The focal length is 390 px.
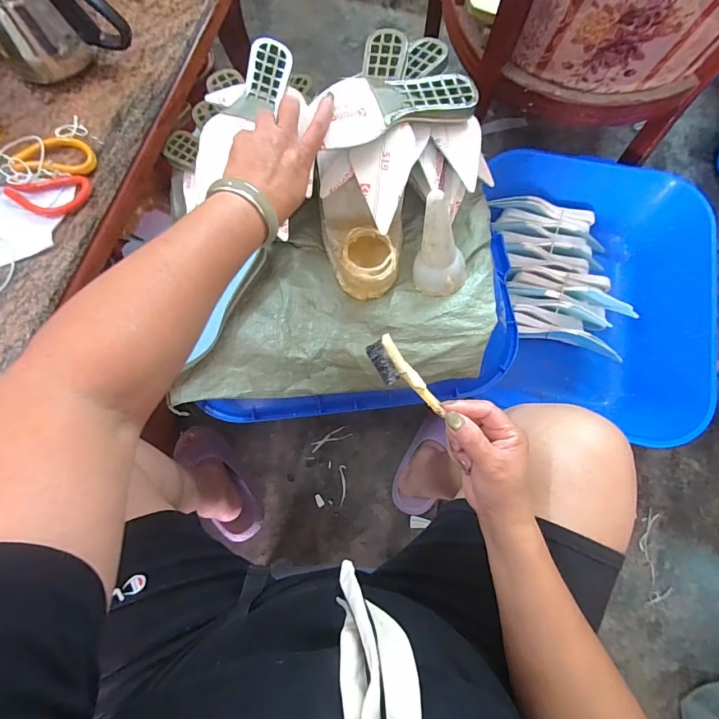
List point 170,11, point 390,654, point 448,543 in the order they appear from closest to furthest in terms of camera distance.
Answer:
point 390,654
point 448,543
point 170,11

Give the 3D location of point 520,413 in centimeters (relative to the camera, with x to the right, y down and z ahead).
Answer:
(20.5, 6.8, 50.0)

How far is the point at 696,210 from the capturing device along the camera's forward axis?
0.838 m

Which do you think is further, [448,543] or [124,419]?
[448,543]

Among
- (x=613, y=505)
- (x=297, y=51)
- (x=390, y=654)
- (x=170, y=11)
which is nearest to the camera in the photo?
(x=390, y=654)

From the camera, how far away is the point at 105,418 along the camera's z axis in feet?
0.742

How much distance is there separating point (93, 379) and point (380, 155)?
0.369 m

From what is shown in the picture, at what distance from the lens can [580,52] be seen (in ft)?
2.138

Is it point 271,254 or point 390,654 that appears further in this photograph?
point 271,254

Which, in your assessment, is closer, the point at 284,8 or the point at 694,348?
the point at 694,348

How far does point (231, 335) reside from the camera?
1.768ft

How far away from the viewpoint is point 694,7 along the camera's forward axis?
0.556 metres

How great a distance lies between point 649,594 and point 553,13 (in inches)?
43.00

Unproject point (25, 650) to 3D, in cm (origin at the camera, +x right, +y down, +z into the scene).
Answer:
(-12.5, 10.9, 14.7)

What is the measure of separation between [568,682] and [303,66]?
4.751 feet

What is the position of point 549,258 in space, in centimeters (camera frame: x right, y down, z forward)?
(44.3, -23.6, 91.7)

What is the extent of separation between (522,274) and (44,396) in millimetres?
915

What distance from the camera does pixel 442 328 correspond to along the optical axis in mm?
521

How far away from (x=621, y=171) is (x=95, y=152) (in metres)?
1.011

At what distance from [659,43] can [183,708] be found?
0.960 m

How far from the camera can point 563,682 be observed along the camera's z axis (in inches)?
12.62

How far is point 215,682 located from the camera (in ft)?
0.630

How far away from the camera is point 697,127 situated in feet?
3.652
